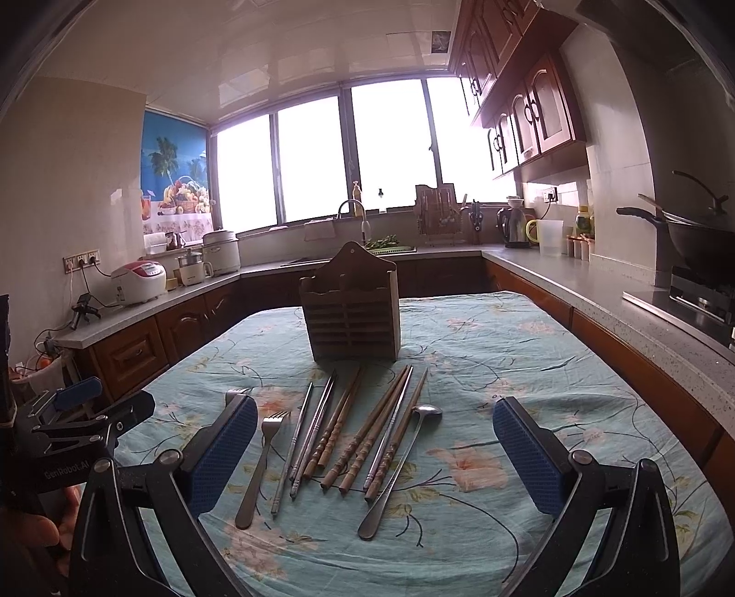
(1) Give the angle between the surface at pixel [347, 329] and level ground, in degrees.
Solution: 89
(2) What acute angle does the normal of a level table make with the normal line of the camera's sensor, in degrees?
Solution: 76
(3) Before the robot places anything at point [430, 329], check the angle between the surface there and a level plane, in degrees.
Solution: 0
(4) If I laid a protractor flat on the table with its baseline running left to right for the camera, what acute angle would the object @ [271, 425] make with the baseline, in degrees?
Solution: 89
